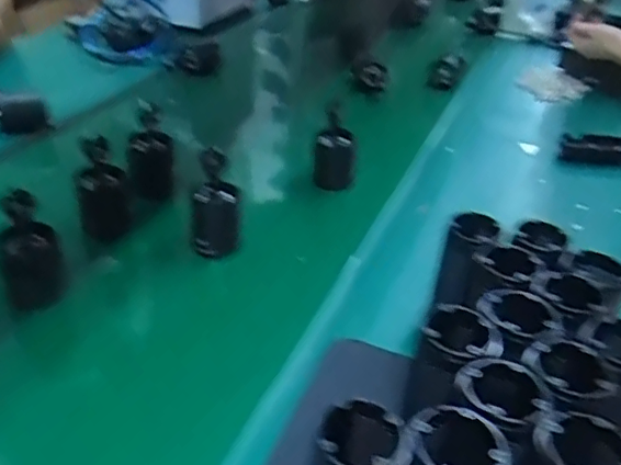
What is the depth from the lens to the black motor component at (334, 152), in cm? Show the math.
Edges: (335, 101), (332, 191)
True size across the view ≈ 11.6 cm
Apparent size = √((335 - 332)² + (191 - 101)²) = 90 px
Focal length ≈ 610 px
Distance from the camera = focal length · true size / apparent size = 610 · 11.6 / 90 = 78.6 cm
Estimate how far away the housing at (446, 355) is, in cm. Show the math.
Edges: (402, 414), (501, 334)
True size across the view ≈ 9.1 cm
Apparent size = √((501 - 402)² + (414 - 334)²) = 127 px
Distance from the camera = focal length · true size / apparent size = 610 · 9.1 / 127 = 43.7 cm
